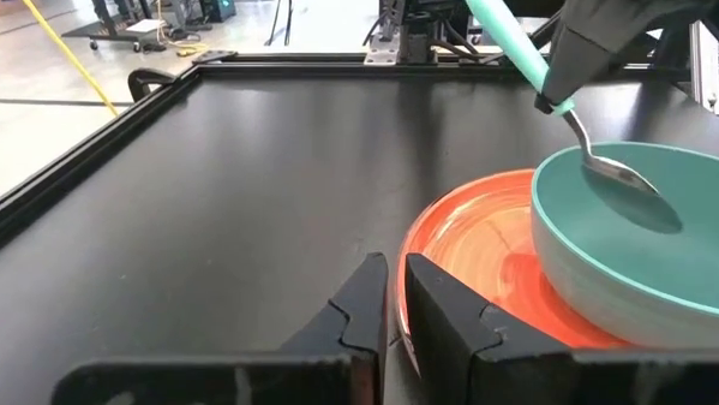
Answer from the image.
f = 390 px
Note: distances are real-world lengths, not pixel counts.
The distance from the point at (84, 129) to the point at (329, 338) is 116.5 in.
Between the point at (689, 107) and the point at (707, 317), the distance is 17.6 in.
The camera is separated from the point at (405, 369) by 9.0 in.
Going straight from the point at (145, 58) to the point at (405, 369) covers 160.3 in.
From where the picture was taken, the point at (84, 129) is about 95.4 in away.
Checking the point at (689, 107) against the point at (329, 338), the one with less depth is the point at (329, 338).
